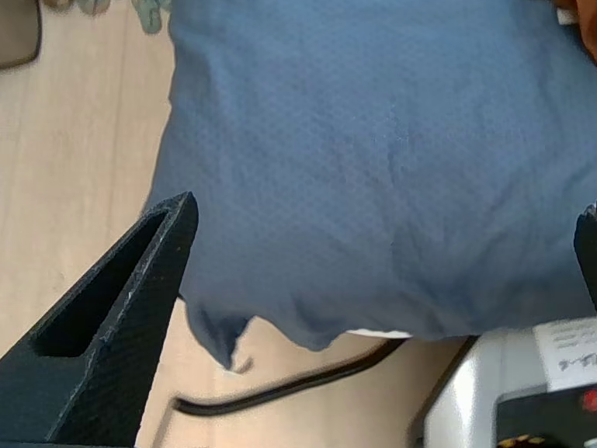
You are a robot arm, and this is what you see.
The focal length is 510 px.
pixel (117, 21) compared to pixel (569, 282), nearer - Pixel (569, 282)
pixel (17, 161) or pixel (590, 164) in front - Pixel (590, 164)
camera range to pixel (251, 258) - 413 mm
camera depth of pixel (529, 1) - 405 mm
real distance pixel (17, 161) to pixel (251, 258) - 930 mm
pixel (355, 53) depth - 402 mm
